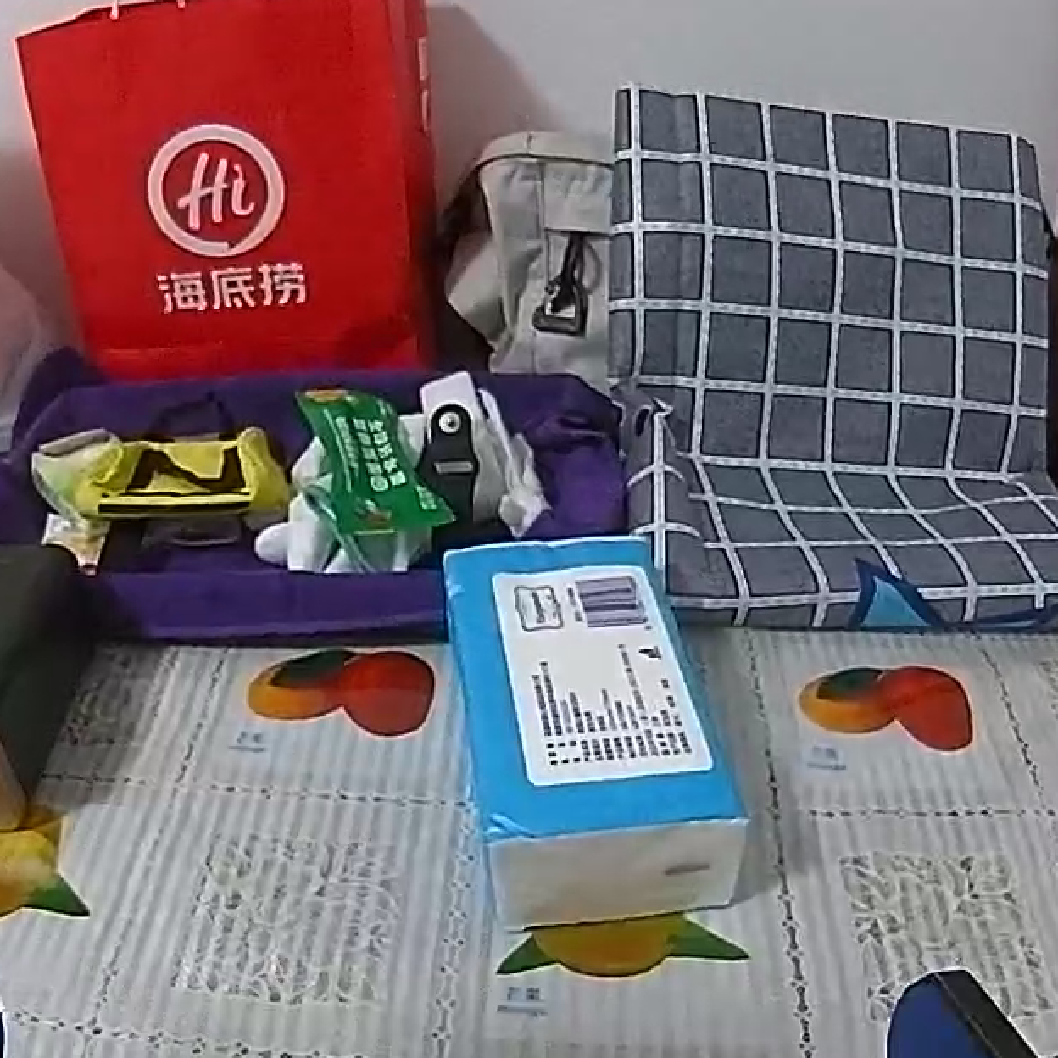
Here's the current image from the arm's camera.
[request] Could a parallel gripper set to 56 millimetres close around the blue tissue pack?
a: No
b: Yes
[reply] a
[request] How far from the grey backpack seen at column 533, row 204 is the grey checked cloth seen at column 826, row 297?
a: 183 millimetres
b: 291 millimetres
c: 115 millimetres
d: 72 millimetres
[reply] a
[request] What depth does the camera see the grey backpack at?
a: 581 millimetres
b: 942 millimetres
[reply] a
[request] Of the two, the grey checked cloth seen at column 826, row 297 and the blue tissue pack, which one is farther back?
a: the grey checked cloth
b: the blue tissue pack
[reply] a
